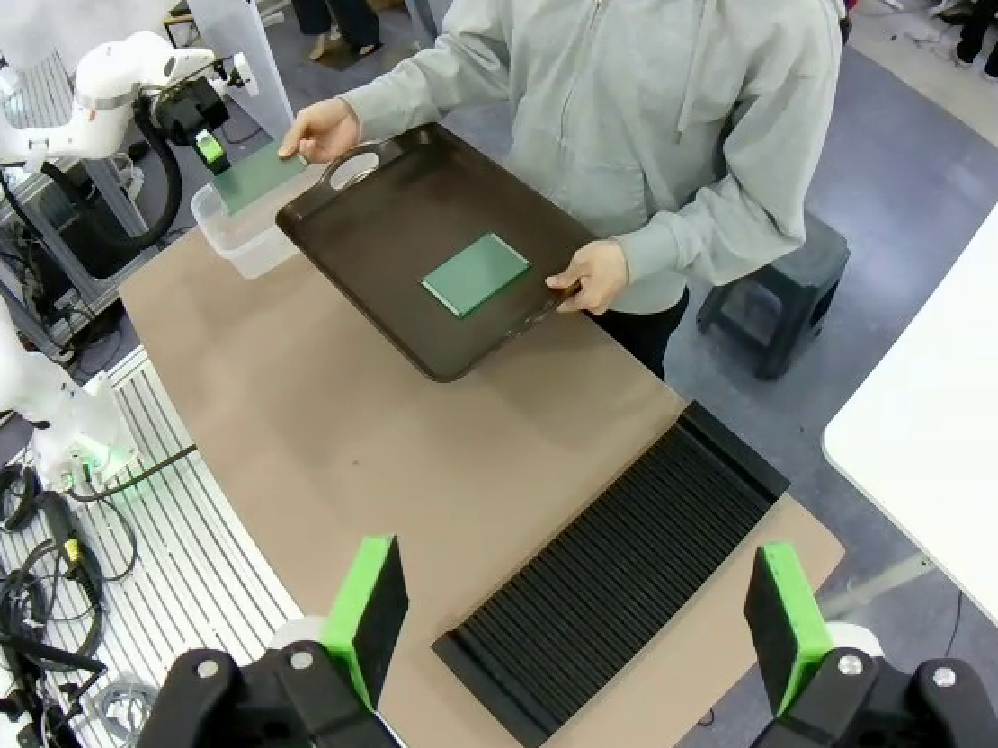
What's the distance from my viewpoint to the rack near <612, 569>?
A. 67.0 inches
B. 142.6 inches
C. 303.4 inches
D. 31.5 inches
D
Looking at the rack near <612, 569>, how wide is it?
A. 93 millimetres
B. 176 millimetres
B
